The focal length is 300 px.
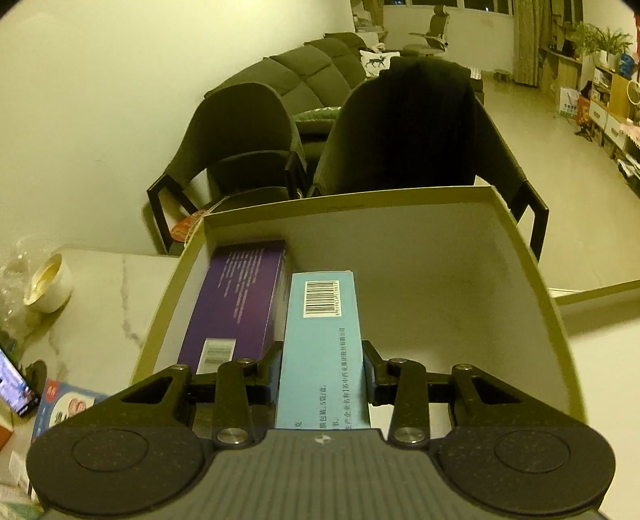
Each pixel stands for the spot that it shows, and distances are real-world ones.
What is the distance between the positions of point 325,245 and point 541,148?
2.554m

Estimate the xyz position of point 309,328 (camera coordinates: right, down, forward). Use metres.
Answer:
(-0.005, 0.029, 0.126)

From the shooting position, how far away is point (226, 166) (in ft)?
3.417

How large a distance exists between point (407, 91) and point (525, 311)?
60.6cm

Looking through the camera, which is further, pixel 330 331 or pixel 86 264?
pixel 86 264

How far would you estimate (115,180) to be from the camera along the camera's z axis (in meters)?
0.735

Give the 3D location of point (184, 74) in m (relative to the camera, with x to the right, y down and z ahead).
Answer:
(-0.523, -0.728, 0.918)

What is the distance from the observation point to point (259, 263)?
0.235 m

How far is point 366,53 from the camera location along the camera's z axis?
7.061 feet

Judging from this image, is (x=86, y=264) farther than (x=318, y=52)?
No

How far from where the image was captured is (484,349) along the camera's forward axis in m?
0.225

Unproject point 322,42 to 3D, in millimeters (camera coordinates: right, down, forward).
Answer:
(15, -1658, 1849)

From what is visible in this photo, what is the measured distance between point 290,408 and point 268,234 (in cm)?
17.3

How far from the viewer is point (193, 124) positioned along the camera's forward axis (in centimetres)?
90.0

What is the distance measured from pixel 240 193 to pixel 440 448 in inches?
44.92

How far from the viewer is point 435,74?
1.785 ft

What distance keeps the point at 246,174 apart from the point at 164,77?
50.8 cm

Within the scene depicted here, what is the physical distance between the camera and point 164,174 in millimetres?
892

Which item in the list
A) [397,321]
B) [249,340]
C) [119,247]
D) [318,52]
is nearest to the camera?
[249,340]

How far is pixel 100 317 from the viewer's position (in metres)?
0.352

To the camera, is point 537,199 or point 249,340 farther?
point 537,199

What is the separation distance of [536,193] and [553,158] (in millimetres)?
1929

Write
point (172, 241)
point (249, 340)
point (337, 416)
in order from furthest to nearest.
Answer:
point (172, 241) > point (249, 340) > point (337, 416)
